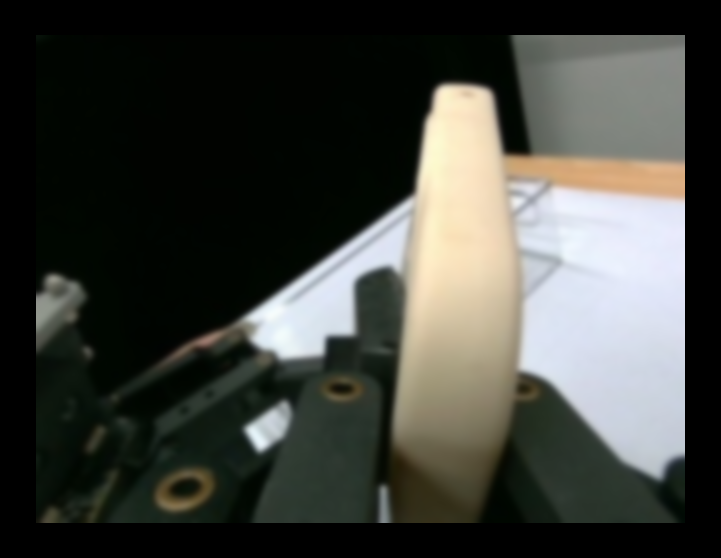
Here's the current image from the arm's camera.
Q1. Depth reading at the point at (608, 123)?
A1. approximately 152.8 cm

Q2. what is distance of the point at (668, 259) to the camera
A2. approximately 36.6 cm

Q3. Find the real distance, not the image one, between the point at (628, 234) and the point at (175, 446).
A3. approximately 38.5 cm

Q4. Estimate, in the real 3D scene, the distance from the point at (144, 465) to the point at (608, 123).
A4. approximately 169.6 cm

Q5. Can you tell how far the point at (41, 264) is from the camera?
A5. approximately 100.4 cm

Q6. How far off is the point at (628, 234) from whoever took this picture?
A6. approximately 40.7 cm

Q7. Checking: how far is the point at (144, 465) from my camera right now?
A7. approximately 15.6 cm

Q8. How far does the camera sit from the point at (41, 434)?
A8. approximately 13.9 cm

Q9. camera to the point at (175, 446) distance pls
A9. approximately 16.3 cm

